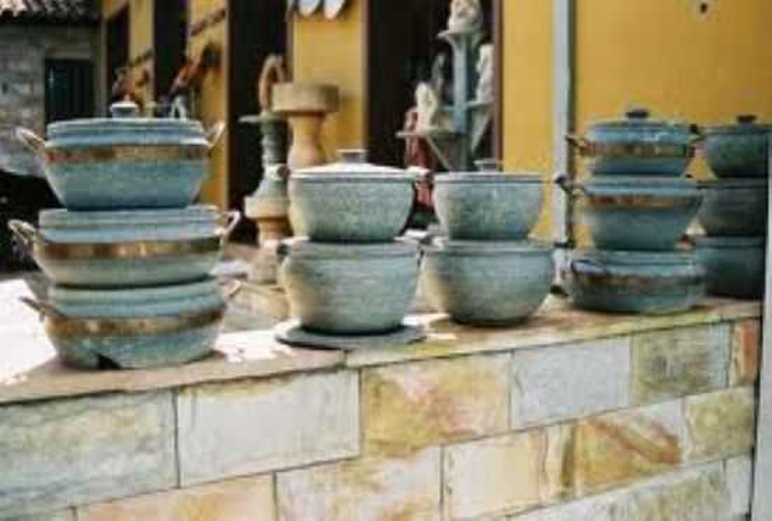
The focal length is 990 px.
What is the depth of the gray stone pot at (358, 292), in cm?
158.4
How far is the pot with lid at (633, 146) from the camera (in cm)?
199.4
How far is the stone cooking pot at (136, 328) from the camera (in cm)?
139.1
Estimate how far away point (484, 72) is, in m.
3.740
